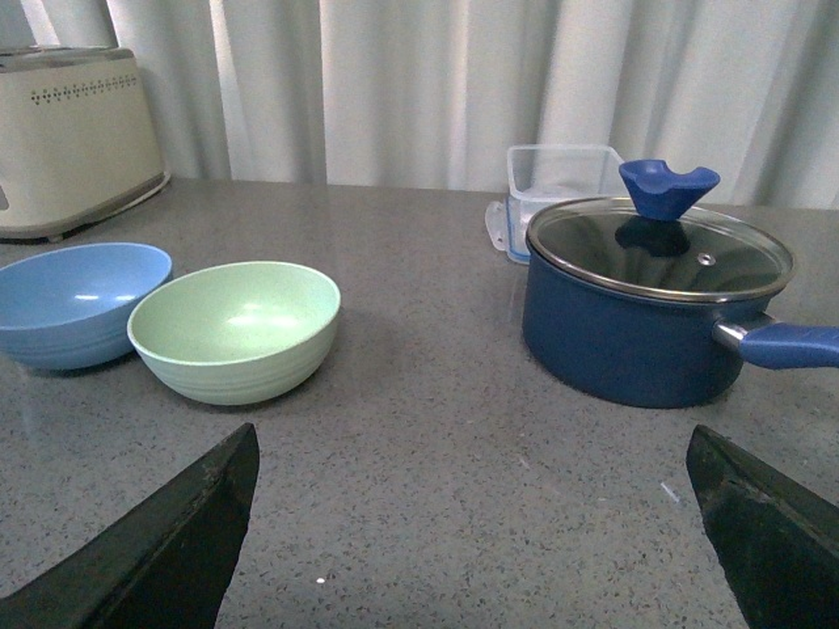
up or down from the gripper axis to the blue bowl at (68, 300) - Down
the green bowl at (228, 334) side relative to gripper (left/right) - Left
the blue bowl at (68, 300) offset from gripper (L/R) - Left 30.1 centimeters
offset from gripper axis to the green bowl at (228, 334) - Left 15.7 centimeters and down 14.2 centimeters
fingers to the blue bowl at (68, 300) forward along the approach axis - 30.4 centimeters
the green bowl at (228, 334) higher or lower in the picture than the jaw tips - Higher
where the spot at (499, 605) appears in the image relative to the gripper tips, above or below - Below
